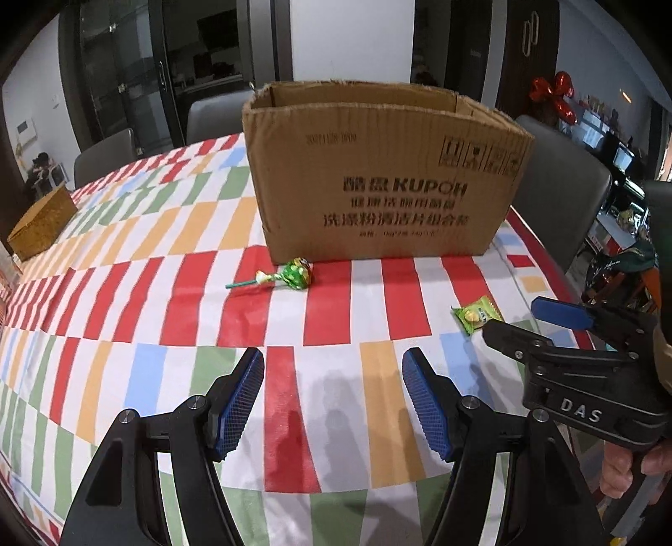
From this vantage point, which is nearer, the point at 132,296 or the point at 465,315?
the point at 465,315

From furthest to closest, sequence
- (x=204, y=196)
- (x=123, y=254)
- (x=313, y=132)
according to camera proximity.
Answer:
(x=204, y=196)
(x=123, y=254)
(x=313, y=132)

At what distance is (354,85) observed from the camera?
0.723 feet

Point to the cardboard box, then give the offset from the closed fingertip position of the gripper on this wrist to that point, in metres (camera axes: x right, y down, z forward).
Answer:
(378,177), offset (0.033, -0.113, 0.042)

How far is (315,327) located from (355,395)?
0.06m

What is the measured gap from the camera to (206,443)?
6.1cm

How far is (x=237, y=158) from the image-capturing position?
0.43m

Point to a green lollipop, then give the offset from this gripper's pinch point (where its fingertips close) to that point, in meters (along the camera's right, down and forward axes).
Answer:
(294,273), offset (-0.032, -0.045, 0.083)

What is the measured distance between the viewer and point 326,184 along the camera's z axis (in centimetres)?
17.6

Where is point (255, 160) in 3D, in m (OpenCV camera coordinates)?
(-0.053, -0.086, 0.156)

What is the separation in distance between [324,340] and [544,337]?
15.3 cm

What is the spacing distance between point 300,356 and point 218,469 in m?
0.11

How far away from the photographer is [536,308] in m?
0.16

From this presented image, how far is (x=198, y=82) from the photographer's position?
7.238 ft

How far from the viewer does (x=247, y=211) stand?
0.31 meters

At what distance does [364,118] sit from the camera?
0.448ft

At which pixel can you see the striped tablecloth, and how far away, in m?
(126, 235), 0.294 m

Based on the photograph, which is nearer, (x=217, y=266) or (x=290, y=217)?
(x=290, y=217)

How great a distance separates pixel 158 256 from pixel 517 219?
489 mm

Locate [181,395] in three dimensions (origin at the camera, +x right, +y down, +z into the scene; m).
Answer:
(-0.118, 0.085, 0.163)
